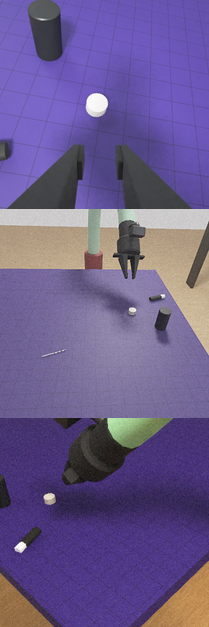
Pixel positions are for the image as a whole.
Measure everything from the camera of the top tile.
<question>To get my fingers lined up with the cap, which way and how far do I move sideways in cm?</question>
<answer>left by 0.4</answer>
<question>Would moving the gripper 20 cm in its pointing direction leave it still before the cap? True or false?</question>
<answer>False</answer>
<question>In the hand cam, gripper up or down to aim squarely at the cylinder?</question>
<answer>up</answer>
